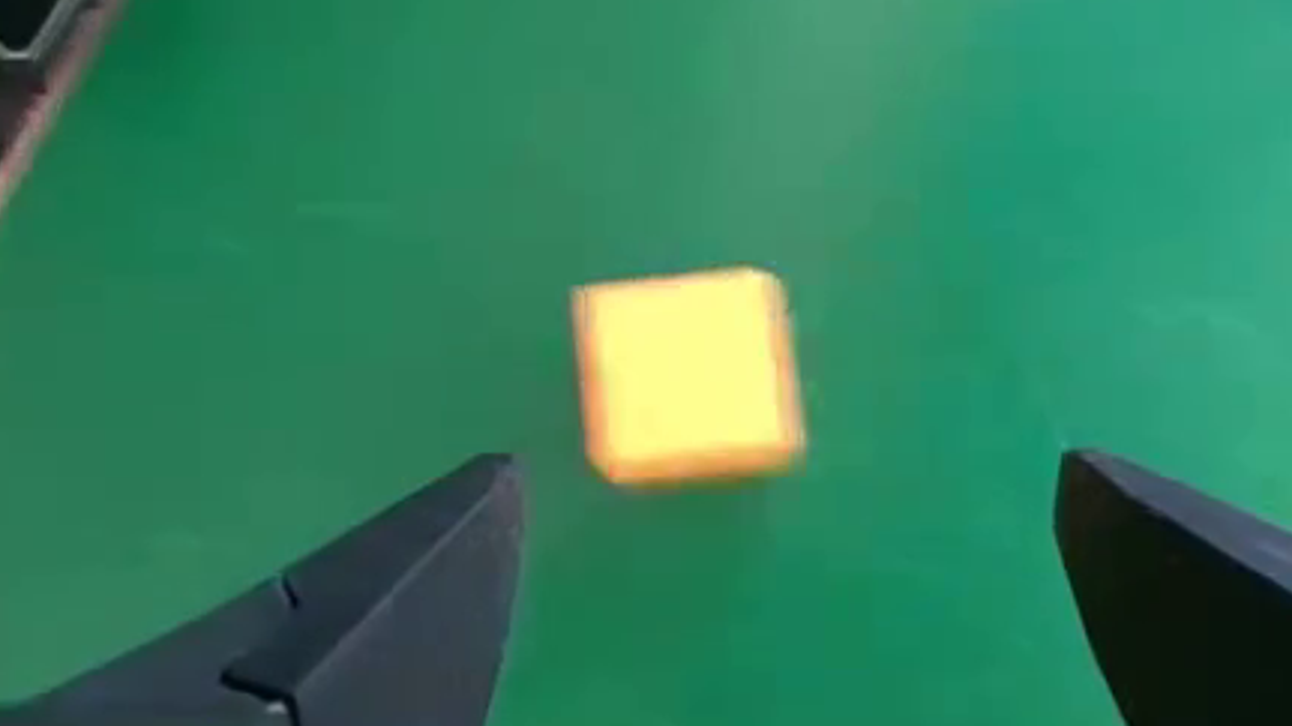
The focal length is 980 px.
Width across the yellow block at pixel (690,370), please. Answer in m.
0.033
